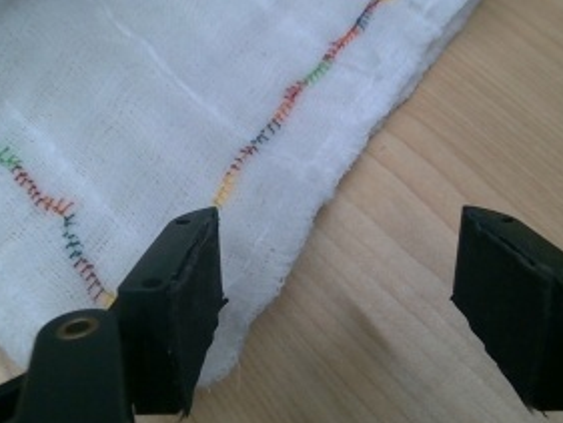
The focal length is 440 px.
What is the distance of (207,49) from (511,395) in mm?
149

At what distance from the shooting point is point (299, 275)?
0.429 ft

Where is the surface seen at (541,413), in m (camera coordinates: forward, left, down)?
(0.121, -0.075, 0.058)

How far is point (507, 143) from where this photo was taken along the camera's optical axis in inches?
6.37

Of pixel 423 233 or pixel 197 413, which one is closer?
pixel 197 413

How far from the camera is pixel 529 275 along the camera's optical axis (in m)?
0.071

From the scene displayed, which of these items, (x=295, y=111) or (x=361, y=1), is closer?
(x=295, y=111)

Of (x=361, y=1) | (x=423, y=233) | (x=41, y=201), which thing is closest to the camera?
(x=41, y=201)

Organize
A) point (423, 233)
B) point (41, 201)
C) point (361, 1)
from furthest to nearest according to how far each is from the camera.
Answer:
point (361, 1) → point (423, 233) → point (41, 201)

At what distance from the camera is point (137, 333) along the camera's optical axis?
6.8cm

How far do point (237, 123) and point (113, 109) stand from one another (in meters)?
0.039

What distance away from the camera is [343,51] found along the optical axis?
0.166 m

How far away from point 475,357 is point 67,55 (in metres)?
0.164

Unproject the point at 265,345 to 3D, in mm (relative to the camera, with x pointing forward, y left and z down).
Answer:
(123, 4, 38)

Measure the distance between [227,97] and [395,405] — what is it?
11.0cm

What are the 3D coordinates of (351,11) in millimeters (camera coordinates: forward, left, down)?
(174, -28, -81)

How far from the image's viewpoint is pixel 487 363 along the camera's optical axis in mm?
126

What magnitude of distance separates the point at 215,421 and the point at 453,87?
0.147m

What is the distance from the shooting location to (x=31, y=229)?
108mm

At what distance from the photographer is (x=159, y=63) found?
153mm

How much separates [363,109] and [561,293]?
4.16 inches

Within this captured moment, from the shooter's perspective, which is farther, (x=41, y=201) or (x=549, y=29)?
(x=549, y=29)

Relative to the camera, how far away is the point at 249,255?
0.113 metres
